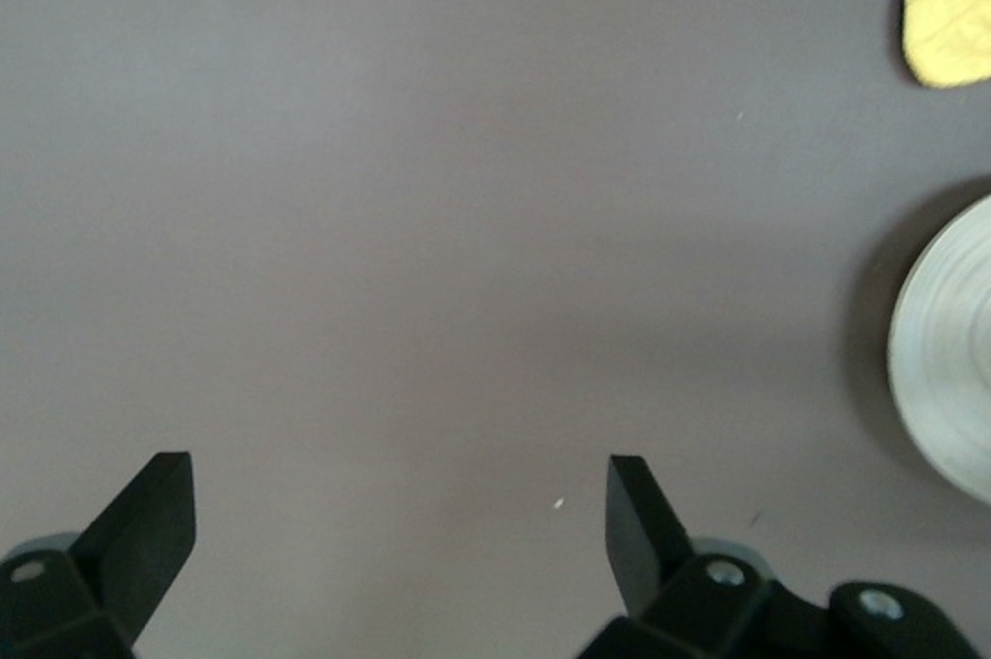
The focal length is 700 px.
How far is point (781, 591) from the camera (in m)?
0.107
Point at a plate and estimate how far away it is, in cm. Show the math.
Position in the image: (955, 315)
Opposite edges: (953, 219), (953, 482)
Span in the image = 482 - 219 = 263 px
Physical span ~ 23.9 cm
Distance from the camera = focal length * physical span / span in the image = 700 * 23.9 / 263 = 63.6 cm
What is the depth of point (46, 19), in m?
0.623
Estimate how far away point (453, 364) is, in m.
0.651
